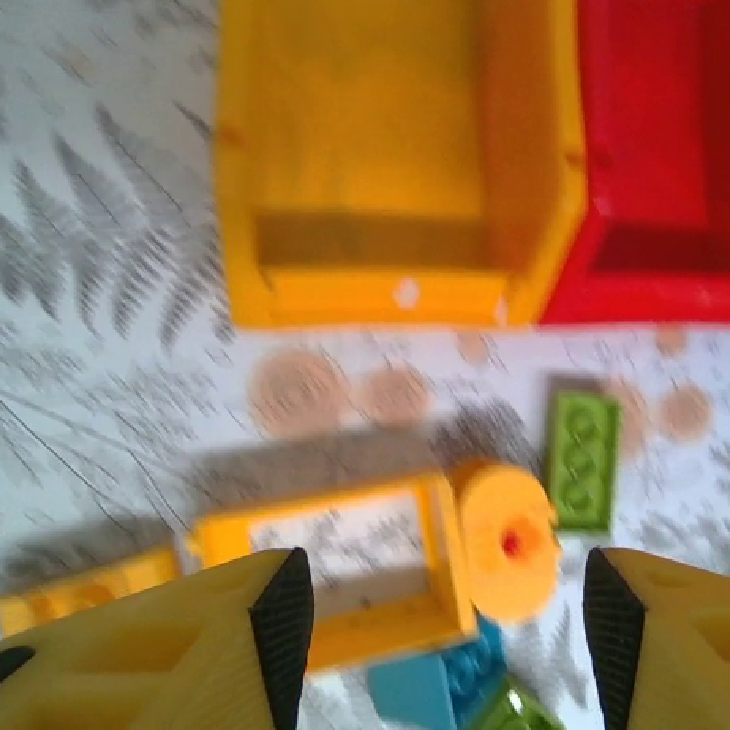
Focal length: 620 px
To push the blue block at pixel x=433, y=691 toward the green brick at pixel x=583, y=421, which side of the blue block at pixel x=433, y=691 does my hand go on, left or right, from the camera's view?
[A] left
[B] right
[A] left

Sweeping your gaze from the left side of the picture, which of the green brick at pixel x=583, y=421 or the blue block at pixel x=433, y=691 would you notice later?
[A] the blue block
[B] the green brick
[B] the green brick

